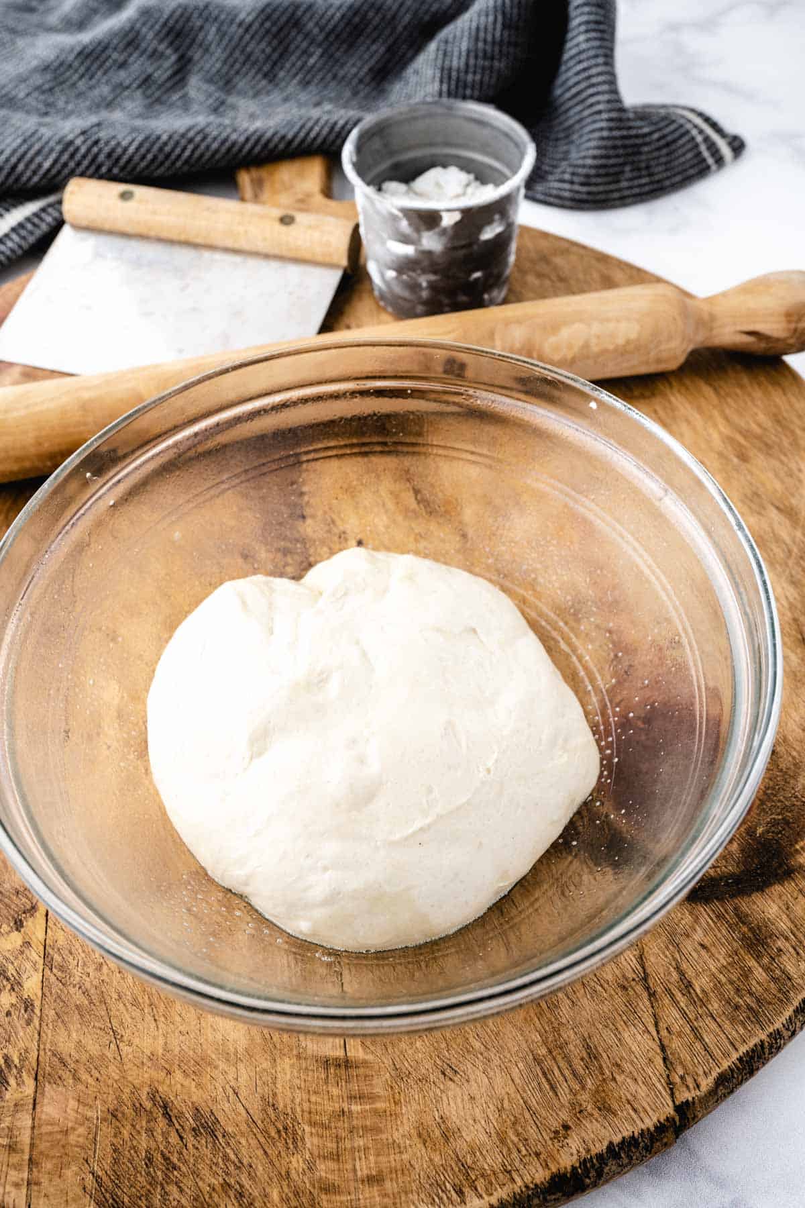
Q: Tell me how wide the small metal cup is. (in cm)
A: ~9.6 centimetres.
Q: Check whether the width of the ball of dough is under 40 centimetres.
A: Yes.
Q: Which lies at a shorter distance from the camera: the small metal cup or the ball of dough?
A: The ball of dough.
